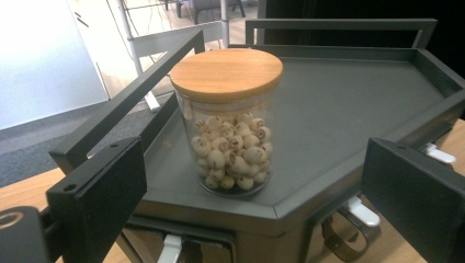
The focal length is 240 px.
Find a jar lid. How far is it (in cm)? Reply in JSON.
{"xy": [222, 76], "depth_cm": 13.3}
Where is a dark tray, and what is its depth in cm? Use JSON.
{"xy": [358, 94], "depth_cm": 27.4}
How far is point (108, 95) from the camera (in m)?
1.63
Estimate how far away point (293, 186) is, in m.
0.18
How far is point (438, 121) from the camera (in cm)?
21.1
